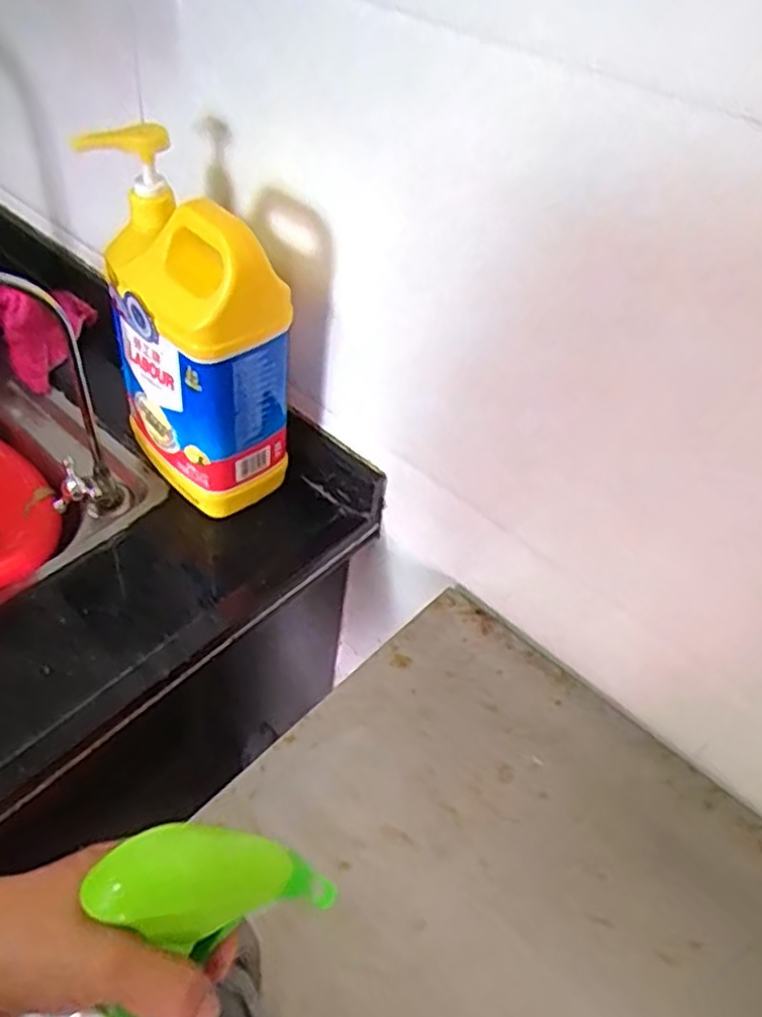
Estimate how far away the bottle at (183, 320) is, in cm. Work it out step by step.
Edge pixels: (156, 121), (236, 513)
True span ≈ 32.1 cm
Span in pixels = √((236 - 156)² + (513 - 121)²) = 400 px
Focal length ≈ 770 px
Depth = focal length · true span / span in pixels = 770 · 32.1 / 400 = 61.8 cm
